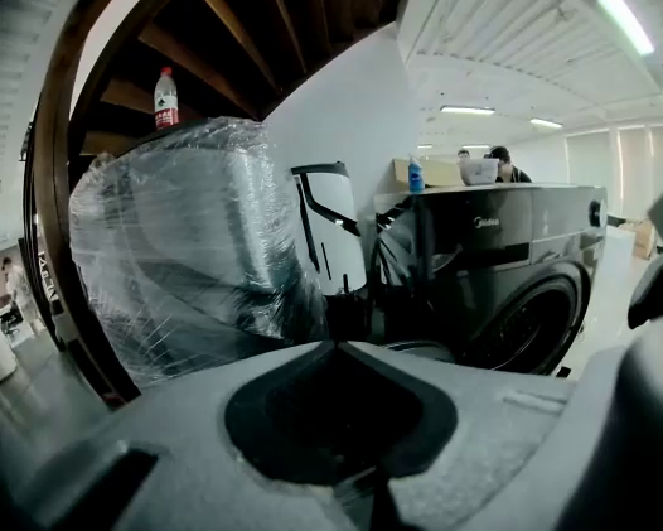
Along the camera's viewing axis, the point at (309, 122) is 1.33 m out.
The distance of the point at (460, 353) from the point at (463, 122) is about 5.41 m.
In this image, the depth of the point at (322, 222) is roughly 1.10 m.
